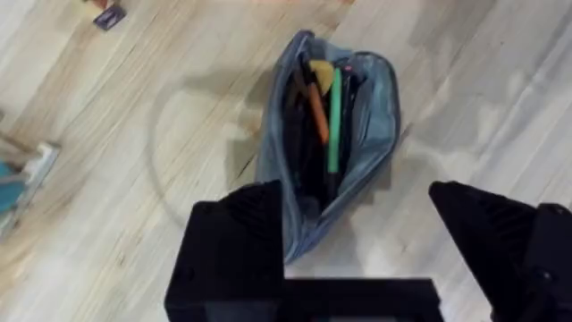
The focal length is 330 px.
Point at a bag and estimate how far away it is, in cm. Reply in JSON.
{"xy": [308, 220], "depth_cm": 28.0}
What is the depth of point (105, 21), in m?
0.33
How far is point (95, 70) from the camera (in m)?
0.35
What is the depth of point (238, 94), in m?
0.36
